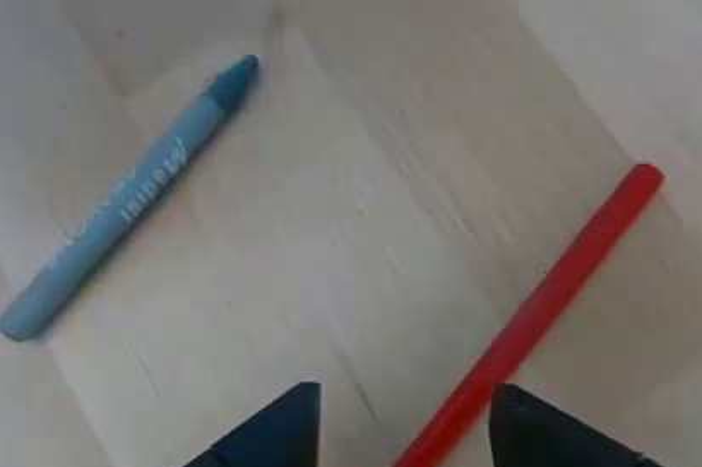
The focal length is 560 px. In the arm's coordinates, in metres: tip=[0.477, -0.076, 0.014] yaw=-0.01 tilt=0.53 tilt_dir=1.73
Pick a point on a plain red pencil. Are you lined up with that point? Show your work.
Plain red pencil: at (493, 370)
Going straight down, the gripper lands at: (412, 409)
Gap right in the picture ≈ 0.019 m
Gap up in the picture ≈ 0.008 m
Picture right, in the arm's axes = (cos(yaw), sin(yaw)) = (cos(-0.01), sin(-0.01)) = (1.000, -0.010)
Picture up, in the arm's axes = (-sin(yaw), cos(yaw)) = (0.010, 1.000)
Move = gap right × picture right + gap up × picture up = 0.019 × (1.000, -0.010) + 0.008 × (0.010, 1.000) = (0.019, 0.008) m
Target = tip + move = (0.477, -0.076) + (0.019, 0.008) = (0.496, -0.068) m
Distance to move = √(0.019² + 0.008²) = 0.021 m
Lined up (within 0.02 m)? 0.021 ≥ 0.02, so no
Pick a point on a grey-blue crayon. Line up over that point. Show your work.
Grey-blue crayon: at (124, 202)
Going straight down, the gripper lands at: (412, 409)
Gap right in the picture ≈ -0.069 m
Gap up in the picture ≈ 0.049 m
Picture right, in the arm's axes = (cos(yaw), sin(yaw)) = (cos(-0.01), sin(-0.01)) = (1.000, -0.010)
Picture up, in the arm's axes = (-sin(yaw), cos(yaw)) = (0.010, 1.000)
Move = gap right × picture right + gap up × picture up = -0.069 × (1.000, -0.010) + 0.049 × (0.010, 1.000) = (-0.069, 0.050) m
Target = tip + move = (0.477, -0.076) + (-0.069, 0.050) = (0.408, -0.026) m
Distance to move = √((-0.069)² + 0.050²) = 0.085 m
Lined up before the move (within 0.02 m)? 0.085 ≥ 0.02, so no
